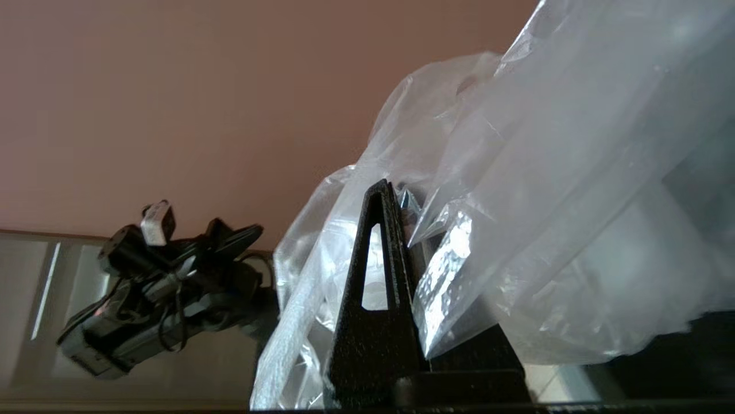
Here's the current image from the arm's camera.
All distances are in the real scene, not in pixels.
From pixel (x=100, y=331) to pixel (x=135, y=70) it is 41.4cm.
In camera coordinates, pixel (x=135, y=70) has a depth of 59.7cm.
Going straight from pixel (x=228, y=80) to pixel (x=24, y=126) covers 37.3cm.
The z-distance from the camera to pixel (x=409, y=46) is 60.8cm.
